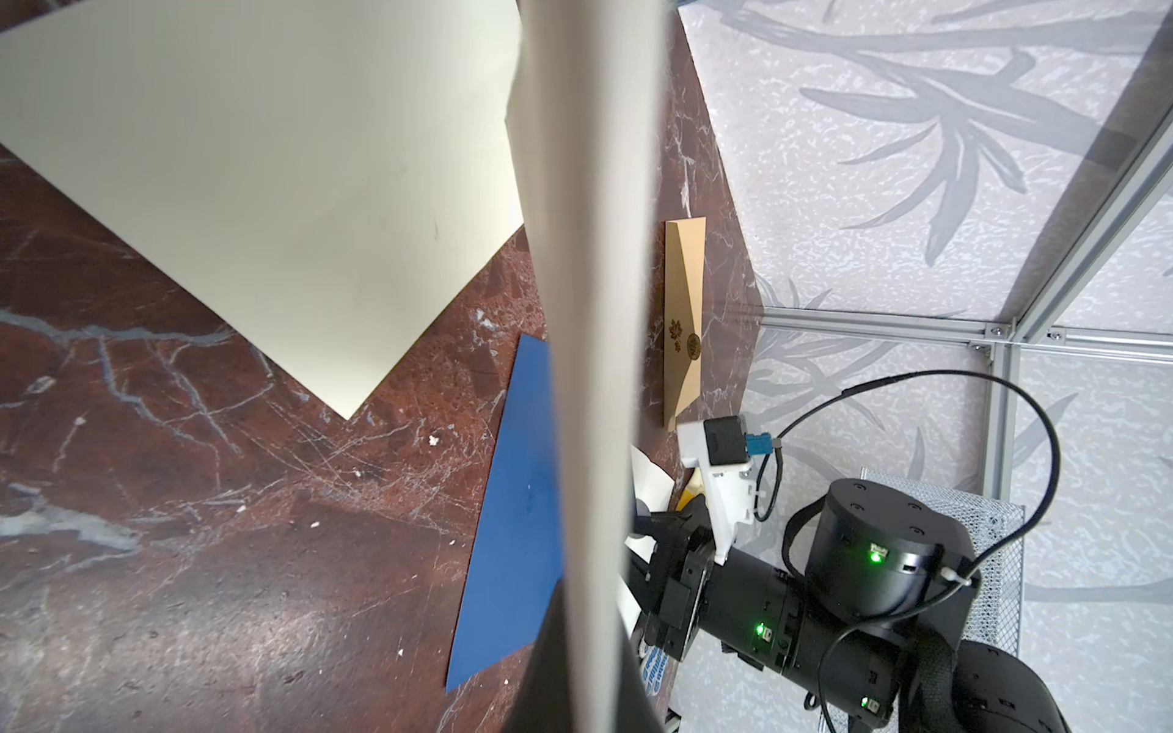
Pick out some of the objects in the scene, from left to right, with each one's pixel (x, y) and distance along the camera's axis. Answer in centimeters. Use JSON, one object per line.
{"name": "cream paper sheet", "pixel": [326, 178], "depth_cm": 17.0}
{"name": "blue paper sheet", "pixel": [516, 565], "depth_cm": 30.4}

